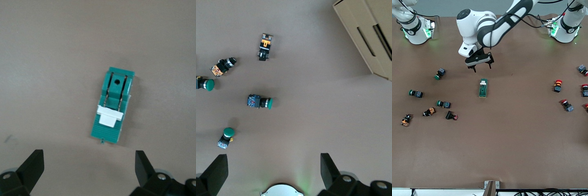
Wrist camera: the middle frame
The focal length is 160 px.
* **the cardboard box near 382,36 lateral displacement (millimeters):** 204 to the right
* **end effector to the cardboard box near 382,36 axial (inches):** 6.4
